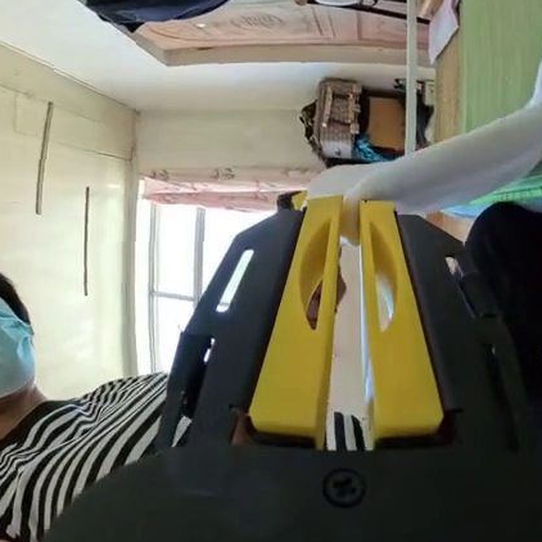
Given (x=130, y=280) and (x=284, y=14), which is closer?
(x=284, y=14)

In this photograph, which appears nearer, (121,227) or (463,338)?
(463,338)

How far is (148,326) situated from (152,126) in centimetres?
224.9

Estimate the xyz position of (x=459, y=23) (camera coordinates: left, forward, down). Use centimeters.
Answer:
(-49.8, 73.8, -67.6)

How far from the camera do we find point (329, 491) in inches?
2.00

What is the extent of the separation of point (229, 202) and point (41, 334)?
212.3 centimetres

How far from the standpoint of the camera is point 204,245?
3.881 m

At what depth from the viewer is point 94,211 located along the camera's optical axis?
337.1cm

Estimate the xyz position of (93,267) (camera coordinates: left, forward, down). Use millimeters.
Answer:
(1789, 3466, 15)

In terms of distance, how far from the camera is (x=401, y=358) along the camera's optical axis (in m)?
0.071

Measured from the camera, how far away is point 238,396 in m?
0.070

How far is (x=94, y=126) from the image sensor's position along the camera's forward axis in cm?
314.5

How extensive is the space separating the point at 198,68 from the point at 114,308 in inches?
102.78

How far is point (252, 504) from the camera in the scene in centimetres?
5.0

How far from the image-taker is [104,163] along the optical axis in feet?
11.068

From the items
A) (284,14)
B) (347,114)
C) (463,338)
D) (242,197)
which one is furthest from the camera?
(242,197)

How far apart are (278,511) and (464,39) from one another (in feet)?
3.408

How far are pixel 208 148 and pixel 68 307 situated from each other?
2060 mm

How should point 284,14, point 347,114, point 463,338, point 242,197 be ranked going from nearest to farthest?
point 463,338 < point 284,14 < point 347,114 < point 242,197

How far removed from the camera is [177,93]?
3097 mm

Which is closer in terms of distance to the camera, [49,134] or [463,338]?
[463,338]

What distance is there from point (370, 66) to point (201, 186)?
2.039 m

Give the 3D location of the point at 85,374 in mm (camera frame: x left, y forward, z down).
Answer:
(1902, 3453, 1078)
